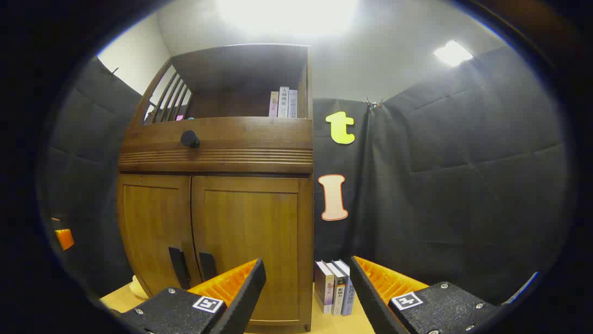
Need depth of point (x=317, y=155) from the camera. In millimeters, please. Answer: Looks like 1062 millimeters.
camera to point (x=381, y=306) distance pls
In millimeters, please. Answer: 54 millimeters, roughly.
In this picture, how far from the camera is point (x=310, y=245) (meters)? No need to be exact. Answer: It's about 0.36 meters away.
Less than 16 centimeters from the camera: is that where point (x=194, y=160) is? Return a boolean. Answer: false
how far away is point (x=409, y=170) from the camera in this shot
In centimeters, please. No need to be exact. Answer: 72 centimeters or so.
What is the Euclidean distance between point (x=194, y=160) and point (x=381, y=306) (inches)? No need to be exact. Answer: About 16 inches.
